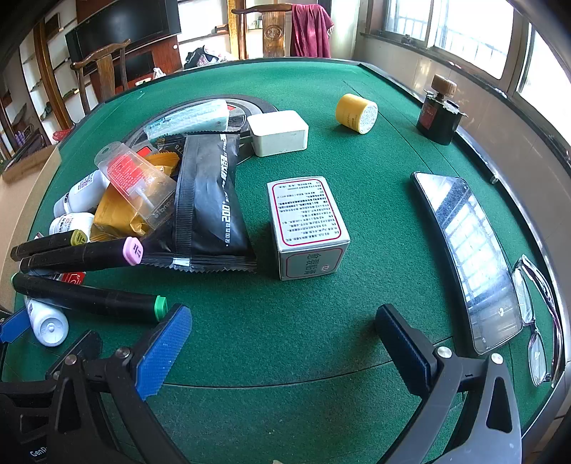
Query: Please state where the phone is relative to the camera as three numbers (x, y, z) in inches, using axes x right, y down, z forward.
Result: 5.4, 0.4, 4.7
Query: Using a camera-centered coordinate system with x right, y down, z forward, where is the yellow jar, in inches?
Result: 3.0, -5.2, 7.3
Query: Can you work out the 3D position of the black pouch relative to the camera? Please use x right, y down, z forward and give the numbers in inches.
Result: -1.6, -0.9, 4.6
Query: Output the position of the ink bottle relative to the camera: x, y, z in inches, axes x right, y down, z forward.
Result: 7.9, -6.4, 7.5
